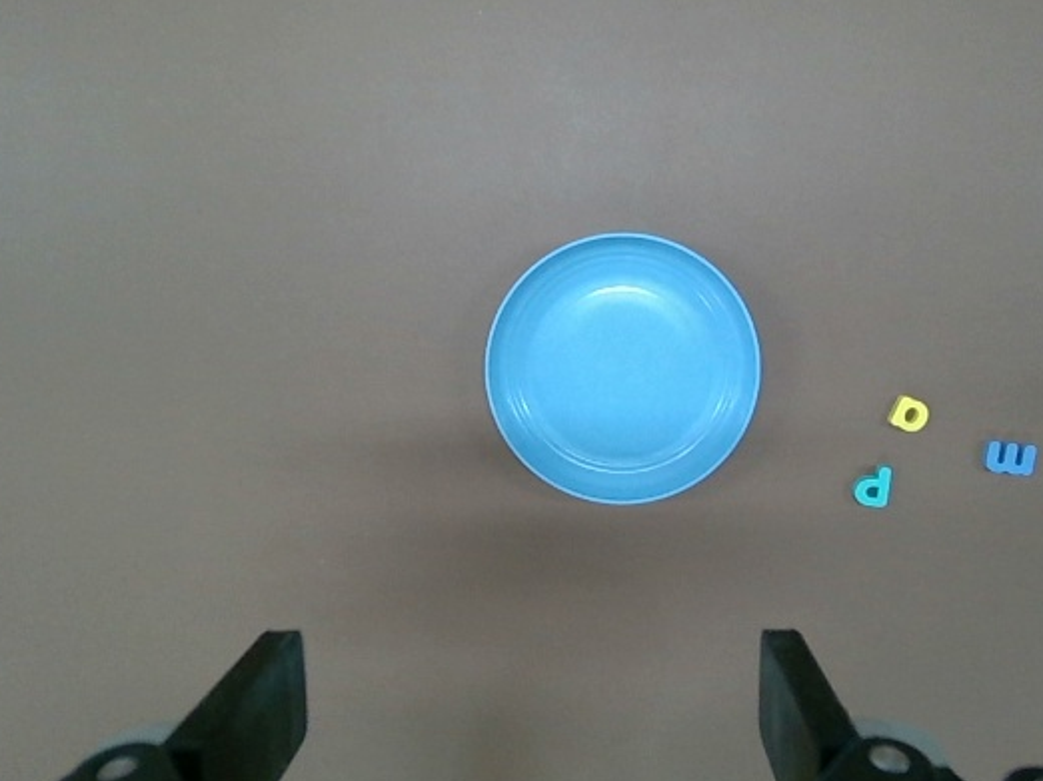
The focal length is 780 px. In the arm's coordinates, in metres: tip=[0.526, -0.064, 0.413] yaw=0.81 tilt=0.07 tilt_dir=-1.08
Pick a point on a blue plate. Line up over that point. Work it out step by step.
Blue plate: at (624, 346)
Going straight down, the gripper lands at: (582, 351)
Offset right in the picture ≈ 0.030 m
Offset up in the picture ≈ 0.003 m
Picture right, in the arm's axes = (cos(yaw), sin(yaw)) = (cos(0.81), sin(0.81)) = (0.689, 0.724)
Picture up, in the arm's axes = (-sin(yaw), cos(yaw)) = (-0.724, 0.689)
Move = offset right * picture right + offset up * picture up = 0.030 * (0.689, 0.724) + 0.003 * (-0.724, 0.689) = (0.018, 0.024) m
Target = tip + move = (0.526, -0.064) + (0.018, 0.024) = (0.544, -0.040) m
Length of the move = sqrt(0.018^2 + 0.024^2) = 0.030 m
Lined up to begin with (within 0.02 m)? 0.030 >= 0.02, so no
